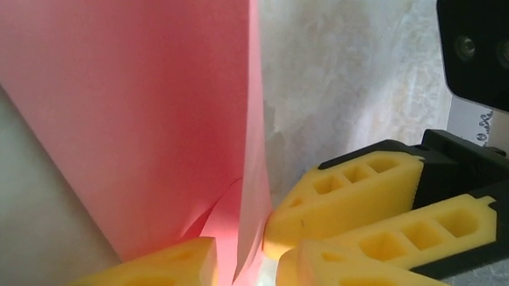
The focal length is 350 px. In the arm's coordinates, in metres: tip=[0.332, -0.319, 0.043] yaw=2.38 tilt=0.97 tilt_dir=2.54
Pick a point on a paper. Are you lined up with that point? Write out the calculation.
Paper: at (137, 46)
Spot straight below the gripper: (196, 225)
Offset right in the picture ~ -0.013 m
Offset up in the picture ~ 0.055 m
Picture right, in the arm's axes = (cos(yaw), sin(yaw)) = (cos(2.38), sin(2.38)) = (-0.724, 0.690)
Picture up, in the arm's axes = (-sin(yaw), cos(yaw)) = (-0.690, -0.724)
Move = offset right * picture right + offset up * picture up = -0.013 * (-0.724, 0.690) + 0.055 * (-0.690, -0.724) = (-0.029, -0.049) m
New position = tip + move = (0.332, -0.319) + (-0.029, -0.049) = (0.303, -0.368) m
Length of the move = sqrt((-0.029)**2 + (-0.049)**2) = 0.057 m
Lined up (within 0.02 m)? 0.057 >= 0.02, so no
